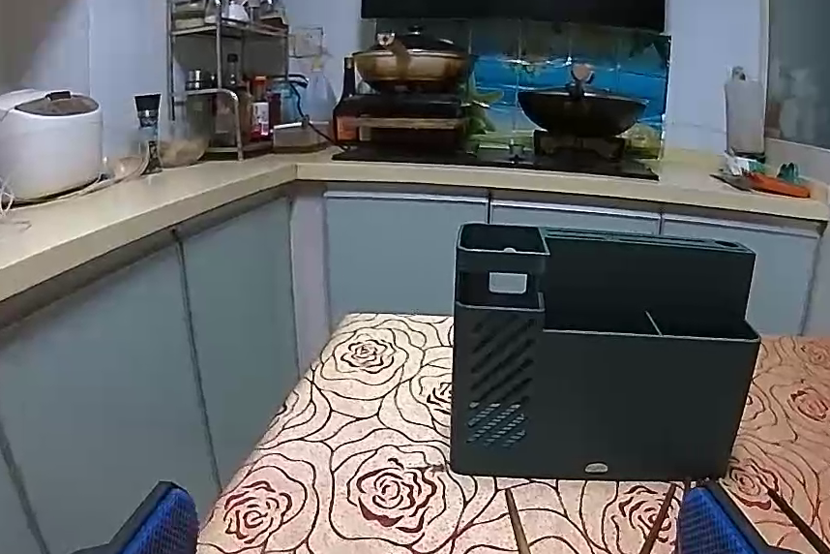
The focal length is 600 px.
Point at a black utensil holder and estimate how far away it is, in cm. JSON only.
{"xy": [604, 356], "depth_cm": 37.1}
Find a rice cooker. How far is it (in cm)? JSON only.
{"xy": [39, 142], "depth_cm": 86.4}
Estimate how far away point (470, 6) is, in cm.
147.0
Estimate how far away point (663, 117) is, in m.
1.585
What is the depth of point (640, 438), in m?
0.391
